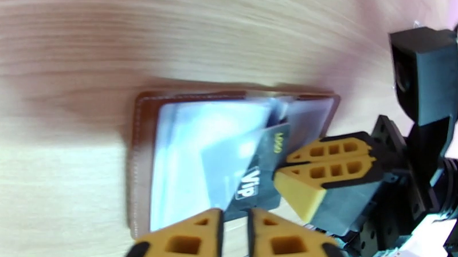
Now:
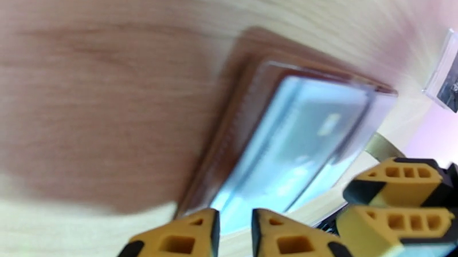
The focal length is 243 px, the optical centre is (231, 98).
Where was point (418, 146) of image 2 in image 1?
hidden
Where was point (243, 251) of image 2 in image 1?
[230, 255]
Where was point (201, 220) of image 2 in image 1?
on the gripper
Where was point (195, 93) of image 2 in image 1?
[124, 123]
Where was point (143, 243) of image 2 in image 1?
on the gripper
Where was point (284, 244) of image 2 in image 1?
on the gripper
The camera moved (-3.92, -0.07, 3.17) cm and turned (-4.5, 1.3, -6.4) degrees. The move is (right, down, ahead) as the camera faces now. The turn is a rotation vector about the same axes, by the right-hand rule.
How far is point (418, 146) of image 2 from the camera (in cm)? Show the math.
Match in image 1: hidden, so can't triangulate
Depth by eye: about 55.5 cm
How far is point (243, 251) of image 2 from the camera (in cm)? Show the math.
Match in image 1: (230, 255)
Lens distortion: too large to triangulate
Depth by eye: about 22.0 cm
